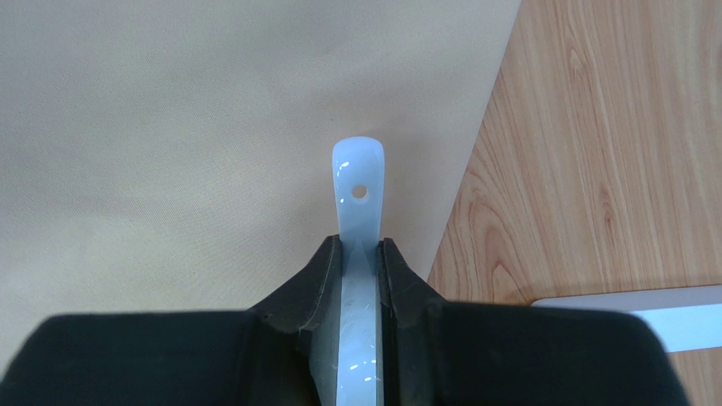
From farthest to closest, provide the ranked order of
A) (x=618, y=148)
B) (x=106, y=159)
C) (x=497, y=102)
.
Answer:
(x=618, y=148), (x=497, y=102), (x=106, y=159)

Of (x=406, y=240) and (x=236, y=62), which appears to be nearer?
(x=236, y=62)

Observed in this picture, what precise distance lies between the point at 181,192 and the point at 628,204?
0.225 m

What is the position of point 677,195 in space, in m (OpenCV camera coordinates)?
(0.181, -0.004, 0.202)

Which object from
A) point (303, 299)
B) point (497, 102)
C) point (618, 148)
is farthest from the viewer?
point (618, 148)

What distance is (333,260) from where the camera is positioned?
114 mm

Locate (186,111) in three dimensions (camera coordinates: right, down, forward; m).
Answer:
(-0.066, -0.035, 0.140)

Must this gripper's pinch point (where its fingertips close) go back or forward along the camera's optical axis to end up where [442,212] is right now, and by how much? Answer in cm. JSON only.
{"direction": "forward", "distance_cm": 2.4}

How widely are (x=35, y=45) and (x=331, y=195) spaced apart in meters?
0.118

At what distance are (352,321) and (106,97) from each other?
12.4 centimetres

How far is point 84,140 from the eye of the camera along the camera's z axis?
135 mm

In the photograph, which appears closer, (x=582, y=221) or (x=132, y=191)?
(x=132, y=191)

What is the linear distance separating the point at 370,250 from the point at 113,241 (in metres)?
0.104

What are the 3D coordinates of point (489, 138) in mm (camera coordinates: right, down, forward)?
(62, -30, 169)

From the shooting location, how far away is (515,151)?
0.572ft

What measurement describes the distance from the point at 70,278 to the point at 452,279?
170 millimetres

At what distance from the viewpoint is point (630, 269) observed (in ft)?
0.684

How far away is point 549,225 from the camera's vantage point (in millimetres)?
189

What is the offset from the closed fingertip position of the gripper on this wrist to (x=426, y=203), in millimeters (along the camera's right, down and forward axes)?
(34, -16, 21)

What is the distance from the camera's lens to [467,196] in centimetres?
17.5

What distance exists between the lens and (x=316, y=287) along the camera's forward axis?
0.091 metres

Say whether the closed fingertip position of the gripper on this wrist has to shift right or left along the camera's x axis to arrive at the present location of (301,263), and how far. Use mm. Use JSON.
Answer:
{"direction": "left", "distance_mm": 24}

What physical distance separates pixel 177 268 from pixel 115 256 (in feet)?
0.080

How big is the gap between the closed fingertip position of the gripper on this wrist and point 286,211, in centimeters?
3.3

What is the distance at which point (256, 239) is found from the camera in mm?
158

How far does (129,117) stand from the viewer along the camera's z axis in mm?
136

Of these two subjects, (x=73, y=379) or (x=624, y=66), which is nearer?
(x=73, y=379)
